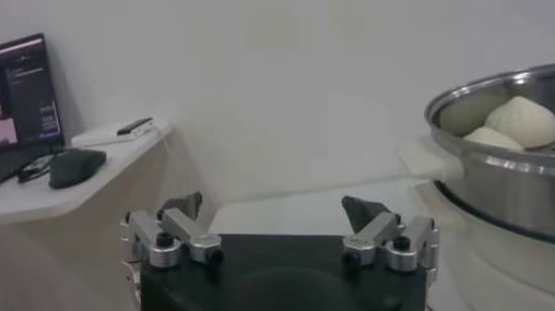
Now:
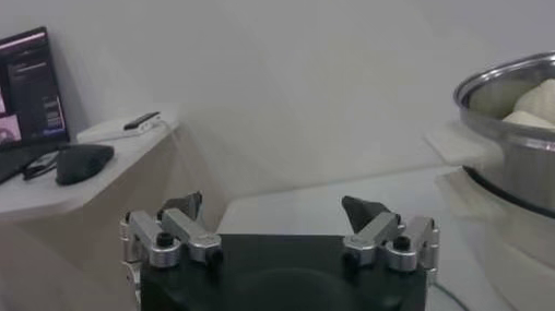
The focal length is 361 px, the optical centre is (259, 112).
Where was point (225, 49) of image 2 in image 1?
[217, 59]
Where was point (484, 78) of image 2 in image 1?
[455, 94]
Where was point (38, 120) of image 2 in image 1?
[34, 124]
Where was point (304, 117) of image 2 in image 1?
[292, 125]
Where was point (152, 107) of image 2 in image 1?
[144, 112]
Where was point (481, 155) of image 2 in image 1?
[444, 170]
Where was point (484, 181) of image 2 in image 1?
[450, 194]
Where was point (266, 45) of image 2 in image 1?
[256, 55]
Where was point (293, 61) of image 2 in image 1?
[282, 71]
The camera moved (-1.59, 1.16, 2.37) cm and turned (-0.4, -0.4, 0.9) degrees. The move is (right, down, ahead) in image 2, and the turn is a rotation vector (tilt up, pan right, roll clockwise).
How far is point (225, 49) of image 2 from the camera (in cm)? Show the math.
In image 1: (217, 59)
Lens distortion: small
With the camera's turn undone = (217, 59) rotated by (0.4, 0.4, -0.9) degrees = (219, 57)
Parallax in y = 57 − 49 = 8 px, too small to triangulate
Depth ≈ 70.7 cm
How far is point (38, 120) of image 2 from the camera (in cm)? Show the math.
In image 1: (34, 124)
Lens distortion: small
With the camera's turn undone = (34, 124) rotated by (0.4, 0.4, -0.9) degrees = (38, 125)
Parallax in y = 125 − 120 = 5 px, too small to triangulate
Depth ≈ 77.3 cm
